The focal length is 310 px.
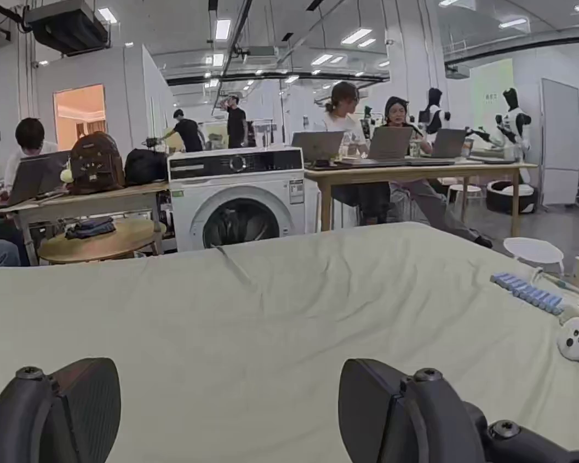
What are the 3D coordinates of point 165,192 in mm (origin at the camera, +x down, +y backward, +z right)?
(-180, -1350, -571)

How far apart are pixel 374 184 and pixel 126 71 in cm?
535.8

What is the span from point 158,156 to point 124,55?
5314 millimetres

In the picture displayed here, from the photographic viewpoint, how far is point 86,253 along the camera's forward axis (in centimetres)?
129.4

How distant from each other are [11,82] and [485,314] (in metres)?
6.76

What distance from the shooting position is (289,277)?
2.321 feet

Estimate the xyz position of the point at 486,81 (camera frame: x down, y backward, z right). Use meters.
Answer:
(-2.269, -3.990, 3.226)

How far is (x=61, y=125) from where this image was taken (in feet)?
15.49

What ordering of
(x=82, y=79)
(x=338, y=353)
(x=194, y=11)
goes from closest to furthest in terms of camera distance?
(x=338, y=353), (x=82, y=79), (x=194, y=11)

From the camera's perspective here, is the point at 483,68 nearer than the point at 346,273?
No

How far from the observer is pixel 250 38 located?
7124 millimetres

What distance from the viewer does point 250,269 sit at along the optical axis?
75.4 cm

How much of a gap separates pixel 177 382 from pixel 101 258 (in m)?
1.13

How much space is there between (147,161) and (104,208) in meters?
0.30

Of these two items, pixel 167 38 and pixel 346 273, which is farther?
pixel 167 38

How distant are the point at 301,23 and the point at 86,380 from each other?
9130mm

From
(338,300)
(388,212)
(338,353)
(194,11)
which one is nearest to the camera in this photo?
(338,353)

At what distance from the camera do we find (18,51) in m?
3.50

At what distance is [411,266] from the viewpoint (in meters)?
0.74

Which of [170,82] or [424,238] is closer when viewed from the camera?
[424,238]

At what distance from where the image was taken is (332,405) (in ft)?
1.14

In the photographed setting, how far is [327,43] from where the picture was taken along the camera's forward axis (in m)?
7.47

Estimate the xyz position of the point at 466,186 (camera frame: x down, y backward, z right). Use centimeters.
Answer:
(-35.9, -236.9, 150.4)
